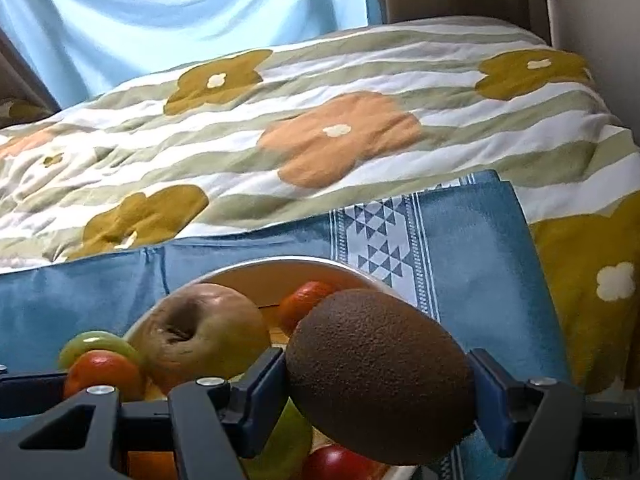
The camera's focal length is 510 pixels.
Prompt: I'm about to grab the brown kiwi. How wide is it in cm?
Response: 5 cm

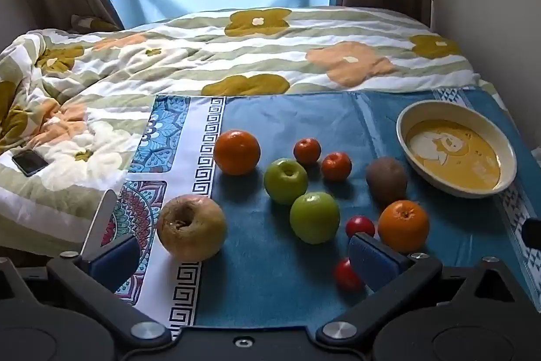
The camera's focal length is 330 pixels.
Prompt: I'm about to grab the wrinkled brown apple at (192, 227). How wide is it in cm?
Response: 7 cm

